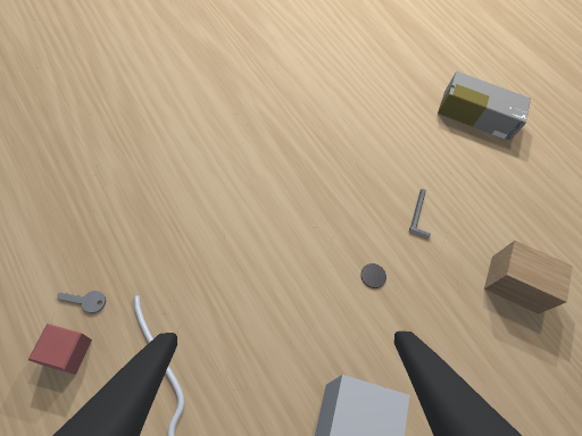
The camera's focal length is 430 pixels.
how far away is the box at [484, 106] from the camera in this shot
Answer in millimetres. Answer: 457 mm.
What depth would a depth sensor at the camera report for the block at [362, 409]? Answer in millimetres. Answer: 279 mm.
Estimate the distance between the camera and the cube at [60, 349]. Answer in millimetres. Answer: 311 mm.
Depth reading at the hex key at [416, 216]? Answer in millimetres. Answer: 419 mm.
How far is point [161, 35] from where the picture was taken? Answer in millimetres. Answer: 502 mm.
the depth at point [476, 245]? Answer in millimetres. Answer: 416 mm.
How far is the coin at [373, 276] from where the picture was taken? Answer in millimetres. Answer: 389 mm.
